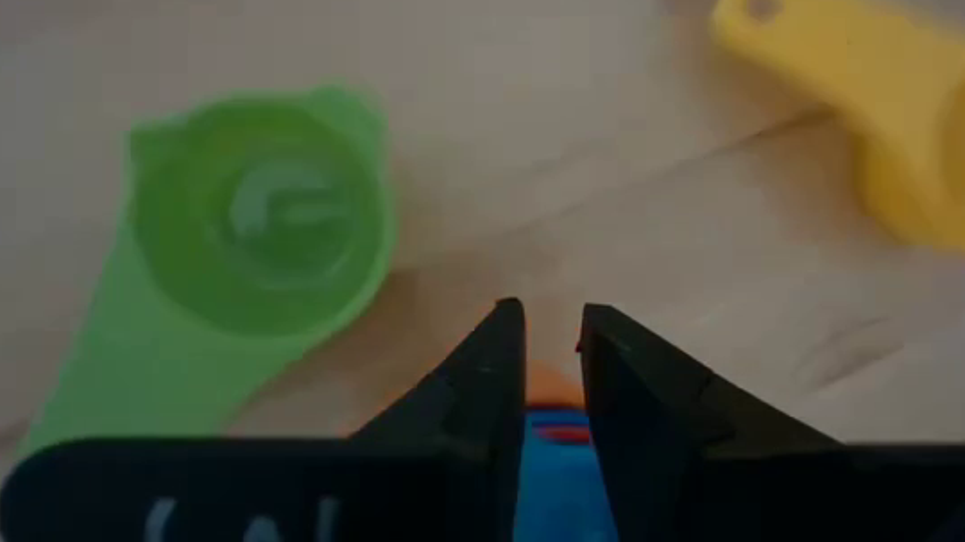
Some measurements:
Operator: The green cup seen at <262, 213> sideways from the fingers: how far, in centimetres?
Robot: 7.1 to the left
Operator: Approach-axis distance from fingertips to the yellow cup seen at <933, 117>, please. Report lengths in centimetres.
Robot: 7.4
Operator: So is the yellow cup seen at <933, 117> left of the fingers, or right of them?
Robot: right
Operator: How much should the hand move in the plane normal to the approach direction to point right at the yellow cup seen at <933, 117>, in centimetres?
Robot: 11.6 to the right; 2.9 up
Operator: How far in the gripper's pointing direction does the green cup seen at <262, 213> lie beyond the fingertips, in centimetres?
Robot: 4.0
